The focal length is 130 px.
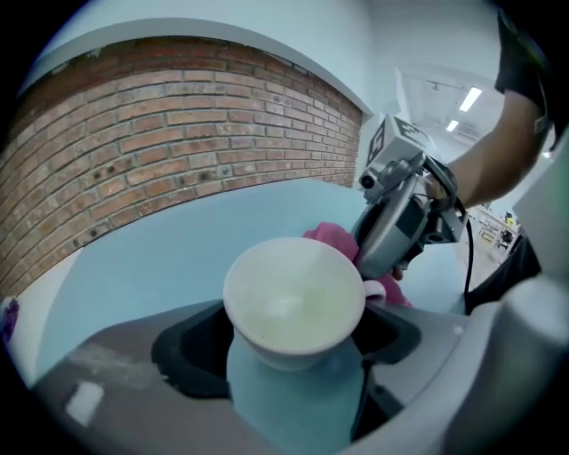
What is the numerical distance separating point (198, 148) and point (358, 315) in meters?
0.617

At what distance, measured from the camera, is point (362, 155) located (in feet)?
3.855

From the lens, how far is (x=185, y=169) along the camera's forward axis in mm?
403

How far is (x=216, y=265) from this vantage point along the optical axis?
0.203 metres

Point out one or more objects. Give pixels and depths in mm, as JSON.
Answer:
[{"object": "mug", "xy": [292, 299], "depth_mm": 81}]

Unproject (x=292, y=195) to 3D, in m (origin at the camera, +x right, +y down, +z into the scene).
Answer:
(0.020, -0.138, 0.507)

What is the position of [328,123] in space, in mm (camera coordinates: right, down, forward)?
(286, -751, 777)

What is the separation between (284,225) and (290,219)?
34 mm

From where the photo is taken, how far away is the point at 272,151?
24.28 inches

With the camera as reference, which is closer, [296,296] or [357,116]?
[296,296]

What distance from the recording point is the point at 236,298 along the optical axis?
7.6 centimetres

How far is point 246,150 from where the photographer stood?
531 millimetres

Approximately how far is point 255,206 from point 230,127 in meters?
0.369

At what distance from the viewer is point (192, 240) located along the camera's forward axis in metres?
0.256

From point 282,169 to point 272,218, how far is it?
473 millimetres

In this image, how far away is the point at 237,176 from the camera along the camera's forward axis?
0.558m

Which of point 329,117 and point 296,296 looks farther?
point 329,117

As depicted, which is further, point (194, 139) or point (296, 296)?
point (194, 139)
